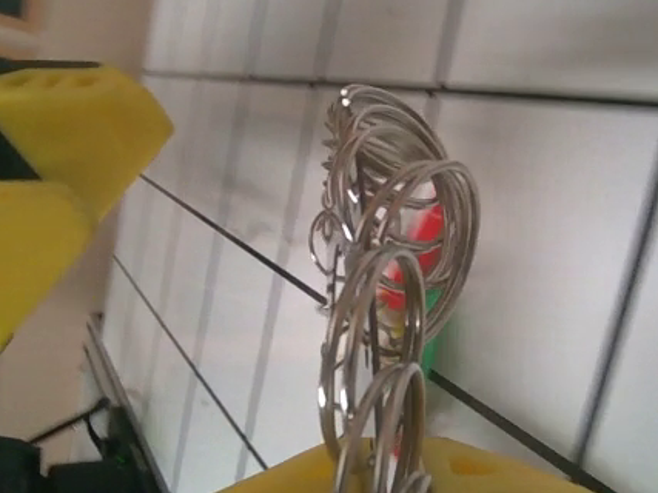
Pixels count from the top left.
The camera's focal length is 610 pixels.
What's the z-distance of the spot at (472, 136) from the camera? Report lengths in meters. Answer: Around 0.209 meters
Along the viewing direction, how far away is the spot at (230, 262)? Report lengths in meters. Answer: Around 0.393 meters
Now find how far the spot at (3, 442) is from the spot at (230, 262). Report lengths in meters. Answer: Around 0.234 meters
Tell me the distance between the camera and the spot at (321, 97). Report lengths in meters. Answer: Around 0.307 meters
